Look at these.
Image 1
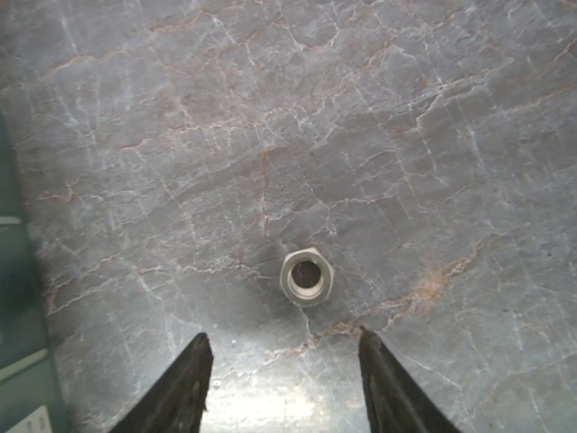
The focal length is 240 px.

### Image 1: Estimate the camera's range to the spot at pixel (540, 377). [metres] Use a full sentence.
From the lens, the spot at pixel (540, 377) is about 0.115 metres away.

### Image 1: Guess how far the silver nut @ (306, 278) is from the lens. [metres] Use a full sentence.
Seen from the camera, the silver nut @ (306, 278) lies at a depth of 0.121 metres.

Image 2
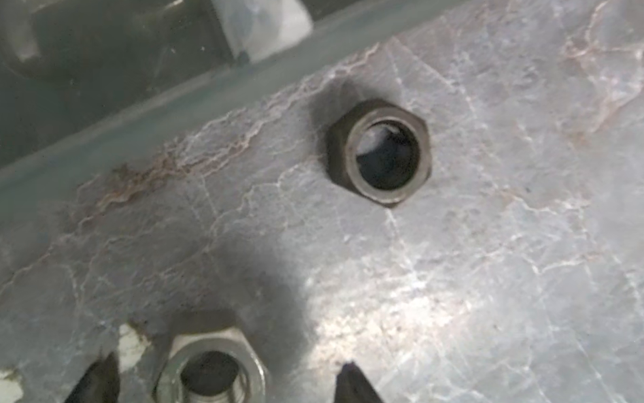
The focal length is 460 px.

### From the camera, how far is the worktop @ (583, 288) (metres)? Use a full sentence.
The camera is separated from the worktop @ (583, 288) by 0.140 metres.

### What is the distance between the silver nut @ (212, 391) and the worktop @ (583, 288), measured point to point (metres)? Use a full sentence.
The straight-line distance between the silver nut @ (212, 391) and the worktop @ (583, 288) is 0.098 metres.

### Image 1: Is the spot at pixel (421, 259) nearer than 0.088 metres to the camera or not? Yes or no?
No

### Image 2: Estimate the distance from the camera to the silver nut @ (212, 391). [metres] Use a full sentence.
The camera sees the silver nut @ (212, 391) at a depth of 0.115 metres.

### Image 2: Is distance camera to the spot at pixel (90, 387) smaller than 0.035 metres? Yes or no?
No

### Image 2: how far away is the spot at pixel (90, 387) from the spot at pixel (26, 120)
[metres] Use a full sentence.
The Euclidean distance from the spot at pixel (26, 120) to the spot at pixel (90, 387) measures 0.055 metres.

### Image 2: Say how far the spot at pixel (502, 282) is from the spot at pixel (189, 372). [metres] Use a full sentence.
Going straight from the spot at pixel (502, 282) to the spot at pixel (189, 372) covers 0.081 metres.

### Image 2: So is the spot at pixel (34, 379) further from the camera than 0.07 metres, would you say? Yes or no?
Yes

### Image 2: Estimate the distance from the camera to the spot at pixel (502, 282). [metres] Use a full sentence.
The z-distance from the camera to the spot at pixel (502, 282) is 0.133 metres.

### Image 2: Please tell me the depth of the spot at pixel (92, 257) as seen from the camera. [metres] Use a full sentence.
Seen from the camera, the spot at pixel (92, 257) lies at a depth of 0.102 metres.

